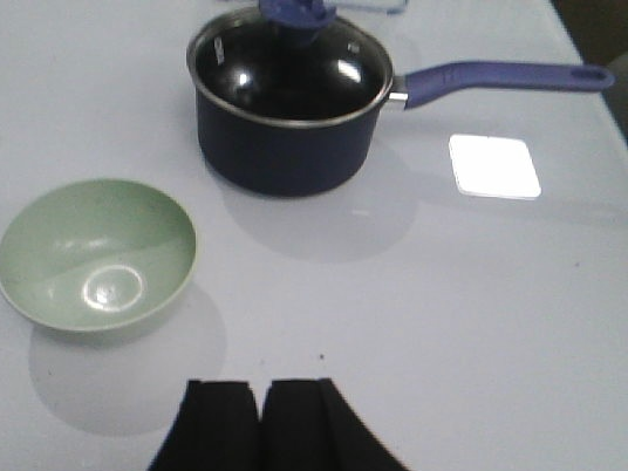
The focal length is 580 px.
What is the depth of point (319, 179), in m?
0.49
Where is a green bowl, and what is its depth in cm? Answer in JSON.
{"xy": [97, 257], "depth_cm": 45.9}
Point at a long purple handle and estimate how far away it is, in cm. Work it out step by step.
Position in the image: (434, 82)
Endpoints: (405, 87), (606, 69)
Size in the image = sqrt((606 - 405)**2 + (87 - 69)**2) = 202 px
Actual size ~ 16.1 cm
Distance = focal length * actual size / size in the image = 580 * 16.1 / 202 = 46.2 cm
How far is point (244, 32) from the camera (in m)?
0.49
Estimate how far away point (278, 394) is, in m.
0.11
